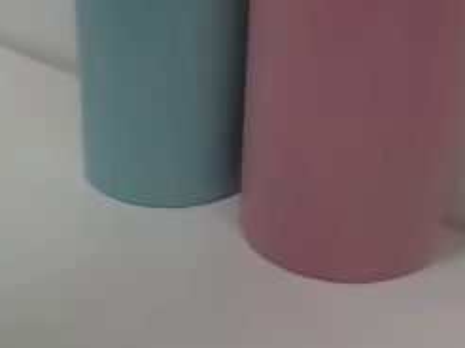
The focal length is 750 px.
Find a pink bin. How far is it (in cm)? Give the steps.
Position in the image: (360, 63)
Edges: (249, 94), (462, 102)
Size in pixels = sqrt((462 - 249)^2 + (102 - 94)^2) = 213 px
Actual size ≈ 13.9 cm
Distance = focal length * actual size / size in pixels = 750 * 13.9 / 213 = 48.9 cm
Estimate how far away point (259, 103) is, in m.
0.511
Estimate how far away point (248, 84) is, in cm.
52.7
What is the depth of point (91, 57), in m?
0.580
